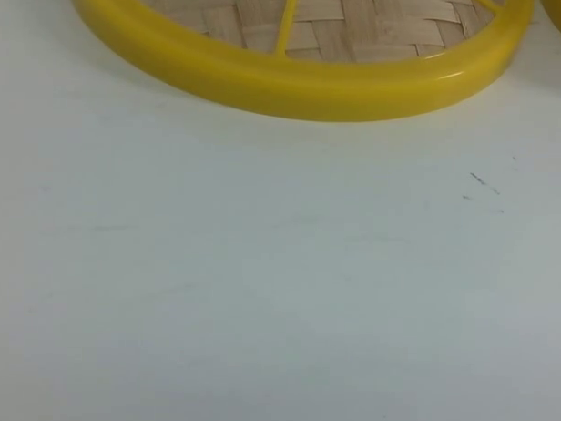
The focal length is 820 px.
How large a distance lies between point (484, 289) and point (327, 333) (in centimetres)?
5.9

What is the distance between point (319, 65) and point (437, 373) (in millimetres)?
135

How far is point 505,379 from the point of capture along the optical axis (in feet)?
0.816

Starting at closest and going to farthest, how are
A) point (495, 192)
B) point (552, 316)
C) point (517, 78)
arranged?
1. point (552, 316)
2. point (495, 192)
3. point (517, 78)

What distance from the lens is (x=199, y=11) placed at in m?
0.335

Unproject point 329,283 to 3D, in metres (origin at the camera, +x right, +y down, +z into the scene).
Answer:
(0.016, 0.024, 0.269)

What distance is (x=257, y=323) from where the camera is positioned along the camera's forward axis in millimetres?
255

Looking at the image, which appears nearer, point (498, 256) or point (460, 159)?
point (498, 256)

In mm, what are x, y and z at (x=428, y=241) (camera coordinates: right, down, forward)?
(52, 11, 287)

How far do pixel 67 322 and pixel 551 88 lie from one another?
0.768ft

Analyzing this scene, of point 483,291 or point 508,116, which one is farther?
point 508,116

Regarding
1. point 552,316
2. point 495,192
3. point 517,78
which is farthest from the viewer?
point 517,78

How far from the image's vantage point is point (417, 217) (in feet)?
0.969

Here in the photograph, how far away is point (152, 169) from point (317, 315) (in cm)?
8.5

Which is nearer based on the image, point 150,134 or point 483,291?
point 483,291

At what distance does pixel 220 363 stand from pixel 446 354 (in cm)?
7.0

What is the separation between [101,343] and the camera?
0.244 meters

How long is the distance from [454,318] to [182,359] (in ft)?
0.290

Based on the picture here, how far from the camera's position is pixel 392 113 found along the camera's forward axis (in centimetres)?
33.3

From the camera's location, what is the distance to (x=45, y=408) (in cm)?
22.8

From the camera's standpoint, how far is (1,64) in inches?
13.12

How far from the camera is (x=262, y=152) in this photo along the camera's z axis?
12.28 inches

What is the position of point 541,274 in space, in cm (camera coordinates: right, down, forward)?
(9.1, 2.2, 28.2)
